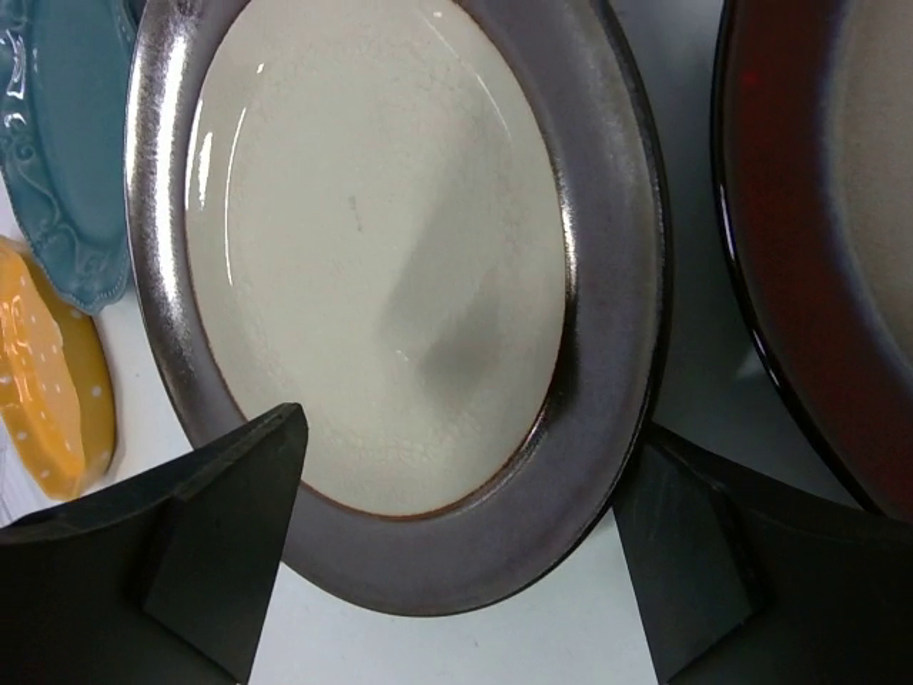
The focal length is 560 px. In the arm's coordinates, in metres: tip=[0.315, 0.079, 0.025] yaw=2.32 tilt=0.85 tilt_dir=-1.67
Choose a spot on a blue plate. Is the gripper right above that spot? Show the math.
Blue plate: at (64, 49)
Spot straight below the gripper: (491, 398)
Error right in the picture: about -0.267 m
Error up in the picture: about 0.135 m
Picture right, in the arm's axes = (cos(yaw), sin(yaw)) = (cos(2.32), sin(2.32)) = (-0.681, 0.732)
Picture up, in the arm's axes = (-sin(yaw), cos(yaw)) = (-0.732, -0.681)
Move = error right * picture right + error up * picture up = -0.267 * (-0.681, 0.732) + 0.135 * (-0.732, -0.681) = (0.083, -0.287) m
Target = tip + move = (0.315, 0.079) + (0.083, -0.287) = (0.398, -0.208) m
Distance to move = sqrt(0.083^2 + (-0.287)^2) = 0.299 m
Lined up (within 0.02 m)? 0.299 >= 0.02, so no
